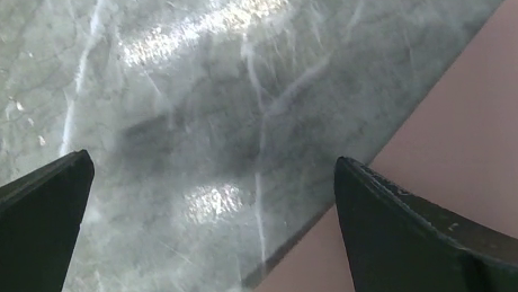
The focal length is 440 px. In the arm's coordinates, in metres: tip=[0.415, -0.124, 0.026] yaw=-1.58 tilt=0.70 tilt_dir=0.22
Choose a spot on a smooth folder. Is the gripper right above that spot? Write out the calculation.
Smooth folder: pixel (493, 148)
Spot straight below the gripper: (218, 153)
Gap right in the picture ≈ 0.089 m
Gap up in the picture ≈ 0.010 m
Picture right, in the arm's axes = (cos(yaw), sin(yaw)) = (cos(-1.58), sin(-1.58)) = (-0.009, -1.000)
Picture up, in the arm's axes = (-sin(yaw), cos(yaw)) = (1.000, -0.009)
Move = gap right · picture right + gap up · picture up = 0.089 · (-0.009, -1.000) + 0.010 · (1.000, -0.009) = (0.009, -0.089) m
Goal = tip + move = (0.415, -0.124) + (0.009, -0.089) = (0.424, -0.213) m
Length of the move = √(0.009² + (-0.089)²) = 0.089 m
Lined up (within 0.02 m)? 0.089 ≥ 0.02, so no
